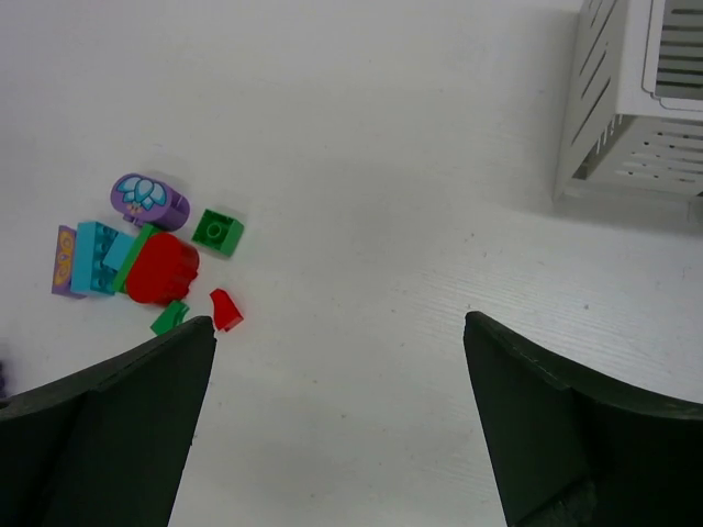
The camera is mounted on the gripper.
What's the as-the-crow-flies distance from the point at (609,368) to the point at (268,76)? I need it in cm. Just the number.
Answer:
39
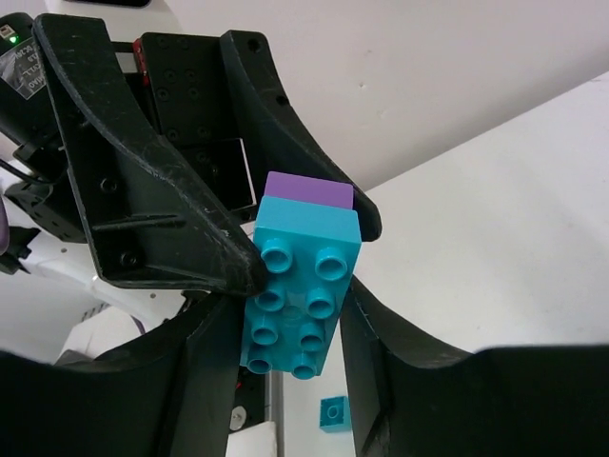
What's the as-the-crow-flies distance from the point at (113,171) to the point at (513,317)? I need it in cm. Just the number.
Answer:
41
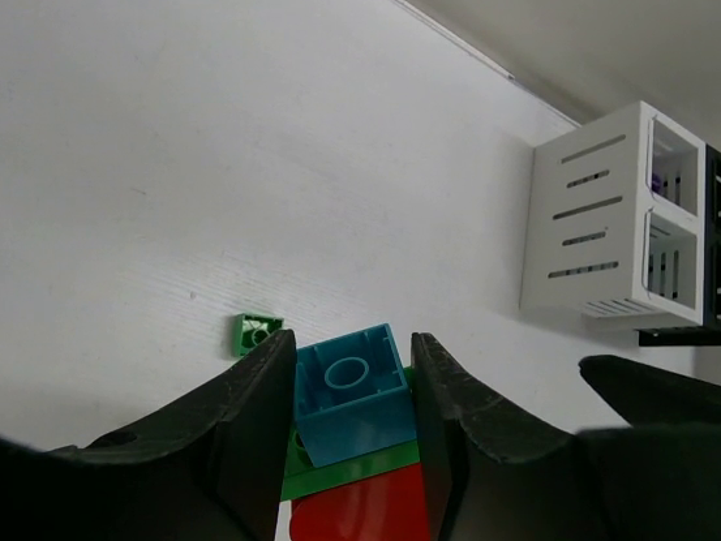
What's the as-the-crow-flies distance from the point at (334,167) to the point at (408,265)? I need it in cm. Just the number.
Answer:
11
